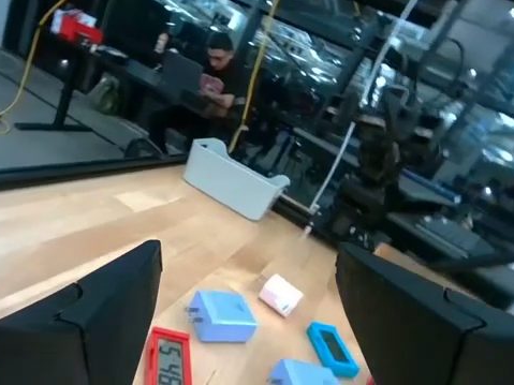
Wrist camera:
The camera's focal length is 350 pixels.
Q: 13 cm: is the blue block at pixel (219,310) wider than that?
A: no
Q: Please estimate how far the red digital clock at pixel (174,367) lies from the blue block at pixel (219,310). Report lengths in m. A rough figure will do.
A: The distance is about 0.08 m.
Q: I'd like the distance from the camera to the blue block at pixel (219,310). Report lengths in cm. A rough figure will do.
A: 34 cm from the camera.
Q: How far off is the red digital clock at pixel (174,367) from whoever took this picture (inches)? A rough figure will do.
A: It's about 11 in away.
